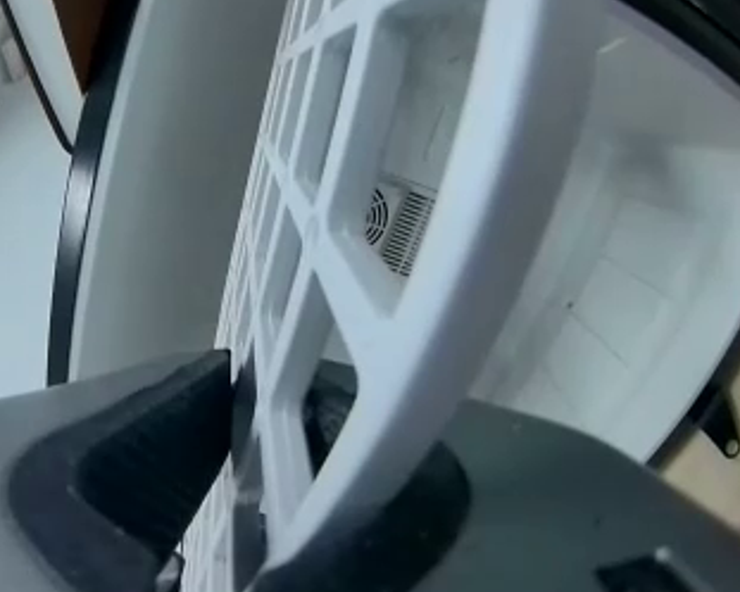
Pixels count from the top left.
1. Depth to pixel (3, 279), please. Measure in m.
0.909 metres from the camera.
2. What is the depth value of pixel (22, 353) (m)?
It's roughly 0.890 metres from the lens.
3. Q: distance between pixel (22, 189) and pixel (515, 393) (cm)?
Around 179.4 centimetres, point to point.
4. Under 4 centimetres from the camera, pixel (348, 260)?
No.
